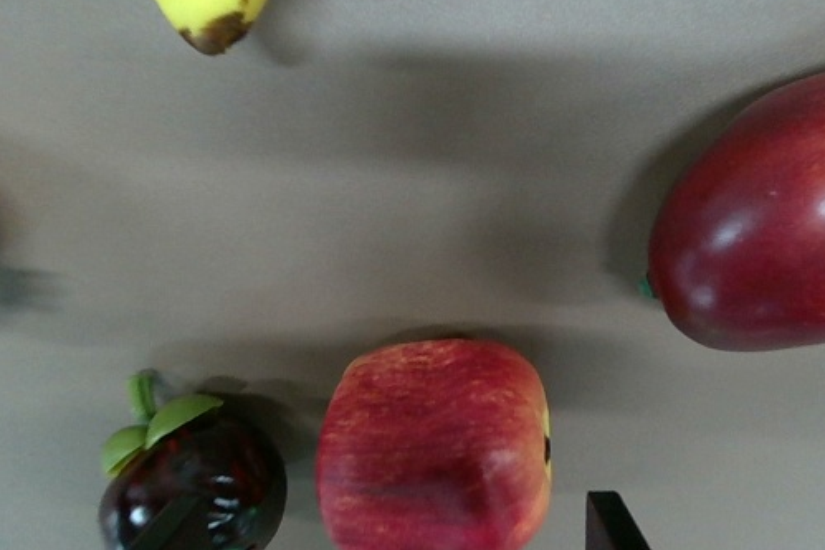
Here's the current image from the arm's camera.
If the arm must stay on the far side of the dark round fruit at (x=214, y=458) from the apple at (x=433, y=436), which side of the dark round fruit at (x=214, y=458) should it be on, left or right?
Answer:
left
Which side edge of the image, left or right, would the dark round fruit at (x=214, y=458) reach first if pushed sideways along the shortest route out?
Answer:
left
